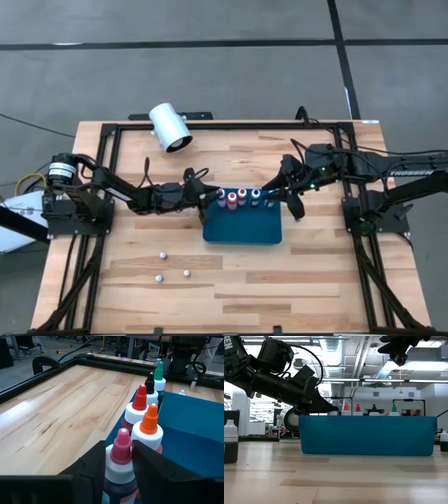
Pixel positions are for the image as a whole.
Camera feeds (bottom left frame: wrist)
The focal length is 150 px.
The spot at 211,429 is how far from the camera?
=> about 0.272 metres
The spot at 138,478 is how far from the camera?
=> about 0.090 metres
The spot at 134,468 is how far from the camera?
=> about 0.098 metres
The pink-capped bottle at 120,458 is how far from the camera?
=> about 0.099 metres
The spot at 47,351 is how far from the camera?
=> about 3.643 metres
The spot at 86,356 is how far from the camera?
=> about 0.603 metres
